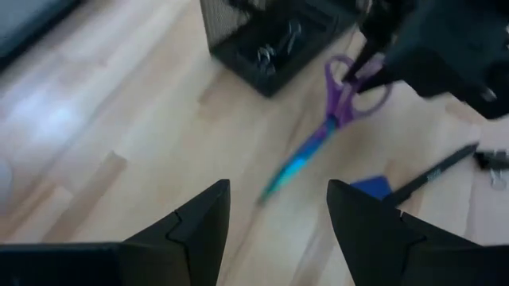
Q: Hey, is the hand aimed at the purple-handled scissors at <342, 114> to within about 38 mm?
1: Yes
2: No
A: 2
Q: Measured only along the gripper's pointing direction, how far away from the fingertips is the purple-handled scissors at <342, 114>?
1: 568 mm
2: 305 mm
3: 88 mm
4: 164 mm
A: 4
